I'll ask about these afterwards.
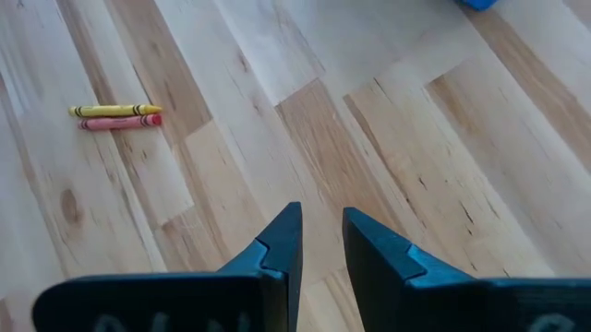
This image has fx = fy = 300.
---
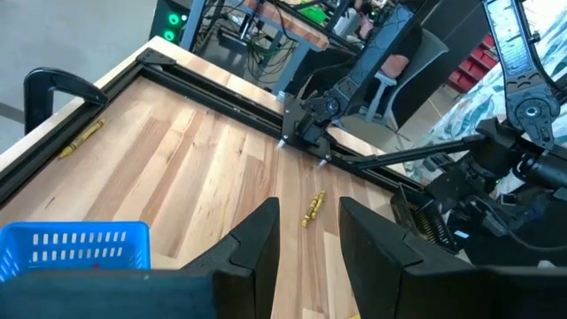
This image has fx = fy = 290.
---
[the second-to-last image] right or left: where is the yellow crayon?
left

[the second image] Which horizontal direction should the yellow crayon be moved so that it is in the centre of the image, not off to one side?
right

